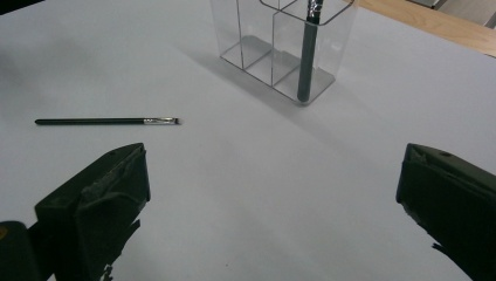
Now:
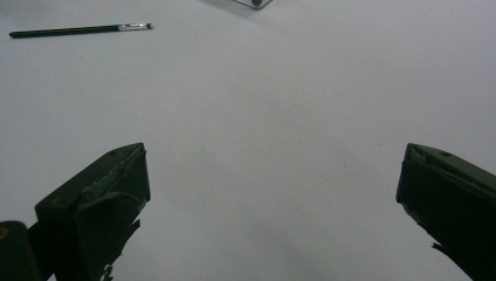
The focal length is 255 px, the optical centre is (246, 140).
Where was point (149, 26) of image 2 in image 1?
[176, 121]
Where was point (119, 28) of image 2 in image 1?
[145, 122]
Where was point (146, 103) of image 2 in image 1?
[162, 239]
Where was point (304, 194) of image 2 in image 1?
out of view
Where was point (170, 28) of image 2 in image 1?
[200, 125]
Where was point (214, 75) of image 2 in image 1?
[246, 204]
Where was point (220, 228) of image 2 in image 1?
out of view
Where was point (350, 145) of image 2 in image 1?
out of view
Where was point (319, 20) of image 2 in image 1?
[380, 127]
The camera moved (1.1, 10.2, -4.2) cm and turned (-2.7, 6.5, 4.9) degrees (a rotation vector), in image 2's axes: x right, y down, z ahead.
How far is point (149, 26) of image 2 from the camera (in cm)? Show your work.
Match in image 1: (176, 121)
Lens distortion: small
Without the rotation = (176, 121) rotated by (2.7, -6.5, -4.9) degrees = (141, 115)
Disparity in y = 115 - 26 = 89 px
Pixels from centre = 115 - 140 = -25 px
Depth = (focal length * move down - pixels from centre * move ahead) / disparity = (255 * 10.2 - (-25) * (-4.2)) / 89 = (2601 - 105) / 89 = 2496 / 89 = 28.0 cm
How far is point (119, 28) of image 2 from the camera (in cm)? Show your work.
Match in image 1: (145, 122)
Lens distortion: small
Without the rotation = (145, 122) rotated by (2.7, -6.5, -4.9) degrees = (108, 119)
Disparity in y = 119 - 28 = 91 px
Pixels from centre = 119 - 140 = -21 px
Depth = (focal length * move down - pixels from centre * move ahead) / disparity = (255 * 10.2 - (-21) * (-4.2)) / 91 = (2601 - 88.2) / 91 = 2512.8 / 91 = 27.6 cm
